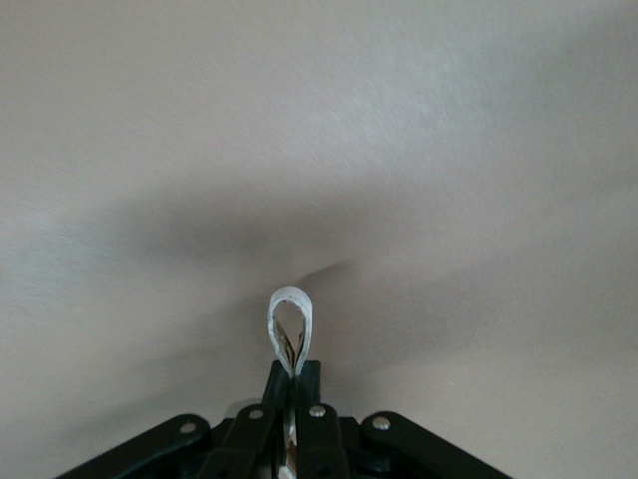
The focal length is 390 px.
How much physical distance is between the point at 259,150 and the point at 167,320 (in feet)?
0.273

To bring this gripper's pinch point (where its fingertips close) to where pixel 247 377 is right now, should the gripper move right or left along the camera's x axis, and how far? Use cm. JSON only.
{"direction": "left", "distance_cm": 2.2}

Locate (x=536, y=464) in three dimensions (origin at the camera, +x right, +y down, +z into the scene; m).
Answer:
(0.102, 0.105, 0.180)

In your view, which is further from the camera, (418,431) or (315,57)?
(315,57)

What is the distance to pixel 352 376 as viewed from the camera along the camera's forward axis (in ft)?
0.564

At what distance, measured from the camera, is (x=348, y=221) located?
160 mm

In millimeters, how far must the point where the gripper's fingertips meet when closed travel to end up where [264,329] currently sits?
26

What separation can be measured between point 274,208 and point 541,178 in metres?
0.111

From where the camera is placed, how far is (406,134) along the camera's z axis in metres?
0.154

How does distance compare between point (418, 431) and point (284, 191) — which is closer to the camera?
point (418, 431)

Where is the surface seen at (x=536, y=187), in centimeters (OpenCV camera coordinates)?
(8.9, -2.2, 15.8)

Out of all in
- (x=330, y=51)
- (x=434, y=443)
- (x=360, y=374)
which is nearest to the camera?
(x=434, y=443)

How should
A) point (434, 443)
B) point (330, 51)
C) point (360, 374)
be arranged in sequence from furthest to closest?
point (360, 374), point (330, 51), point (434, 443)

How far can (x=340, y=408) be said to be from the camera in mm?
174

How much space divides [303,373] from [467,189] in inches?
3.87

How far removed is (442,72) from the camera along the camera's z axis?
15.1 centimetres

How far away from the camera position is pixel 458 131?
154mm

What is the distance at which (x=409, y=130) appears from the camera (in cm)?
15.4

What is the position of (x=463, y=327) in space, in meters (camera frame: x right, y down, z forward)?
(0.062, 0.038, 0.168)

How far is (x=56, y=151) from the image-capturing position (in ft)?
0.507

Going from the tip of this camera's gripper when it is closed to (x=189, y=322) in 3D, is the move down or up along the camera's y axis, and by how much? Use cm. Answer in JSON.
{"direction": "up", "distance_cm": 2.4}

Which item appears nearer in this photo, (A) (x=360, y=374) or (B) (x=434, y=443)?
(B) (x=434, y=443)

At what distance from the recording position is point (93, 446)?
17.7 cm

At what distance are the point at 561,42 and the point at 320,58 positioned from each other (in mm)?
94

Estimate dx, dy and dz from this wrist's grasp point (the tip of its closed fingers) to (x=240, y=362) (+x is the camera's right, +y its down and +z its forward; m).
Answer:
(-0.025, -0.006, 0.007)

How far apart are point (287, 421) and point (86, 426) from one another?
106mm

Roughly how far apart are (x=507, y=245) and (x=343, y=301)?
0.241 feet
